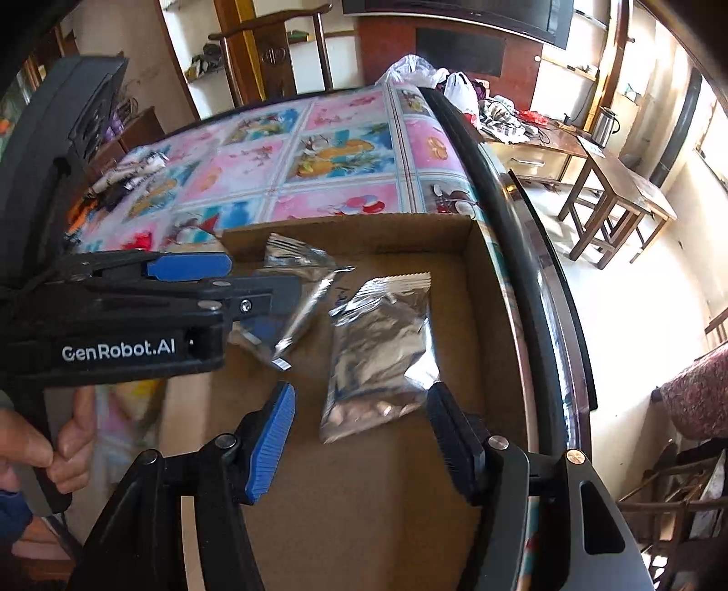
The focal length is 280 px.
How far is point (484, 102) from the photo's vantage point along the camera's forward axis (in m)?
1.033

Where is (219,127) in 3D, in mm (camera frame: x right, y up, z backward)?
(-281, 374, -417)

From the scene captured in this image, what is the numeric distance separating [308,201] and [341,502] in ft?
0.862

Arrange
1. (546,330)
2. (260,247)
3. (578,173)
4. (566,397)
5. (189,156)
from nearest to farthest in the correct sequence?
(566,397) → (546,330) → (260,247) → (189,156) → (578,173)

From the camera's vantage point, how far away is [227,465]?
63mm

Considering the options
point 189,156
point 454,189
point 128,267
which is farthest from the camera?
point 189,156

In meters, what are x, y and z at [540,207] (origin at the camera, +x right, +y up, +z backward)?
(1.021, 0.600, -1.248)

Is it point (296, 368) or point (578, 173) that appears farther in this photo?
point (578, 173)

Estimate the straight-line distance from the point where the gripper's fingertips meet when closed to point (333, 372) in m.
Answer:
0.030

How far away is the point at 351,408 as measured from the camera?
0.472 ft

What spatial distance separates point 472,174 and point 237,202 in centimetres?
26.7

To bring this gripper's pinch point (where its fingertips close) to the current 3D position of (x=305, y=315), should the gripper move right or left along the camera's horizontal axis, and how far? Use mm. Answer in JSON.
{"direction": "left", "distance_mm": 34}

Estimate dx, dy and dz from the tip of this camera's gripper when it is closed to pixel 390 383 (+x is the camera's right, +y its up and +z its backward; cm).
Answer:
(1.5, 0.0, -1.5)

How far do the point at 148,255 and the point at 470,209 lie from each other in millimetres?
261

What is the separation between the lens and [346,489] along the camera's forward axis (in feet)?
0.460

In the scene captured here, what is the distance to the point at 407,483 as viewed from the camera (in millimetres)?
139

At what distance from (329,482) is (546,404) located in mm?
151

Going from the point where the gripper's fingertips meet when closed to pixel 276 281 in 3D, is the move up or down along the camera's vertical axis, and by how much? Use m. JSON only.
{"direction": "up", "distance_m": 0.051}

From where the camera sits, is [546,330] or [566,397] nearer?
[566,397]

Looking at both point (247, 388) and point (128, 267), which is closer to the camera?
point (128, 267)

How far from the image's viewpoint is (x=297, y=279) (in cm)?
13.0

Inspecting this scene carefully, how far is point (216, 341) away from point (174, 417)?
125mm

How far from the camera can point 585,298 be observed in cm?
98.9

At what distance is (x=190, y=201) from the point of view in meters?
0.295

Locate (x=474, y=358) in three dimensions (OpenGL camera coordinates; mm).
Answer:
(76, -30, -171)

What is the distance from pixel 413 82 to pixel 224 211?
1.199m

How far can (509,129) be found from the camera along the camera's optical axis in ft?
3.352
